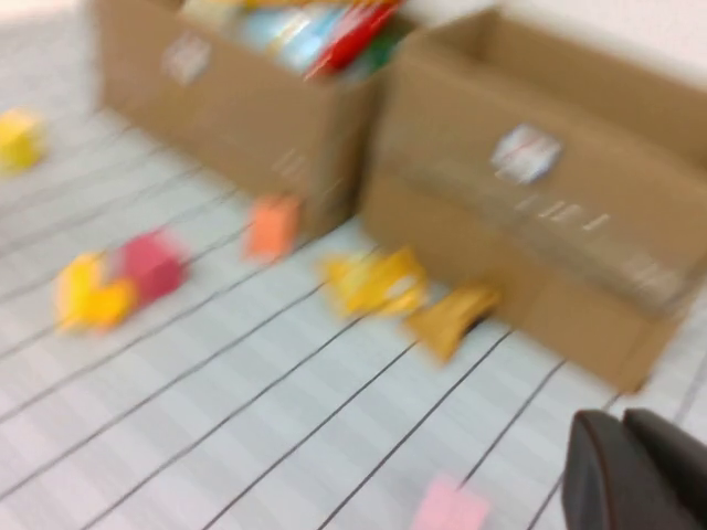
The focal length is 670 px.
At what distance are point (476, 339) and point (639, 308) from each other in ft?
0.417

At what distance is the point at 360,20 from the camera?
1.820 feet

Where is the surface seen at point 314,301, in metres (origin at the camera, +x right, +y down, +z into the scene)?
(-0.031, 0.019, 0.555)

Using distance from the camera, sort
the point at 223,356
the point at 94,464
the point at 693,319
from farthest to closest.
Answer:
the point at 693,319
the point at 223,356
the point at 94,464

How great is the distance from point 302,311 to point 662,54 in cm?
40.0

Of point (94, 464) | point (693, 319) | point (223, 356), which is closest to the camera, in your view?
point (94, 464)

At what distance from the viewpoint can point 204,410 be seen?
0.455m

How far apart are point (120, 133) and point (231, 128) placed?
0.519 ft

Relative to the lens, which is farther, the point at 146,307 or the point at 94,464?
the point at 146,307

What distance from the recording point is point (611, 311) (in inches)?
20.12

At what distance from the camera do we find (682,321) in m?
0.492

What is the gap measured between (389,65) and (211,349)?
0.270 metres

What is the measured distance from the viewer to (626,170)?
45.0cm

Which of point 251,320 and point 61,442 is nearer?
point 61,442

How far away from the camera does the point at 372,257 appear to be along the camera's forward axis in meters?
0.570

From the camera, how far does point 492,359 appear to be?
54.4 cm

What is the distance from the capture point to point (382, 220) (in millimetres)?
607

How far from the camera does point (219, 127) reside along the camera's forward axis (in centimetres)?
62.4

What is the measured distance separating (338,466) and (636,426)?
13.91 inches

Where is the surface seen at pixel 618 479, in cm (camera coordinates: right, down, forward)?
(3.6, 2.7, 9.1)

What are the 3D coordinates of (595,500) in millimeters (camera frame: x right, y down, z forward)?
(36, 33, 101)

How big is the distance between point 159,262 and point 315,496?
0.216 meters
